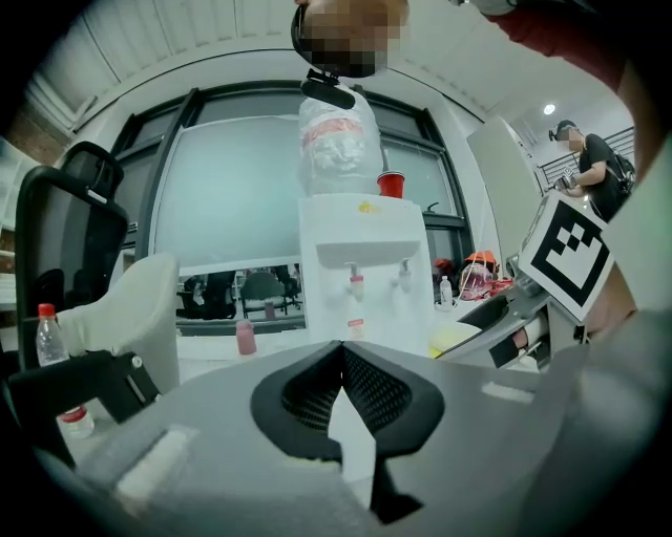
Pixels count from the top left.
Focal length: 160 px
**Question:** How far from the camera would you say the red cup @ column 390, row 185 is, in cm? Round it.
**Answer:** 37 cm

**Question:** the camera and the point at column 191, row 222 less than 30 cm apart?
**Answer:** nope

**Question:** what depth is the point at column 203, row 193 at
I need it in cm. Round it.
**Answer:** 81 cm

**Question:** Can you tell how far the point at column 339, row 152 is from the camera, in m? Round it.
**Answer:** 0.35 m

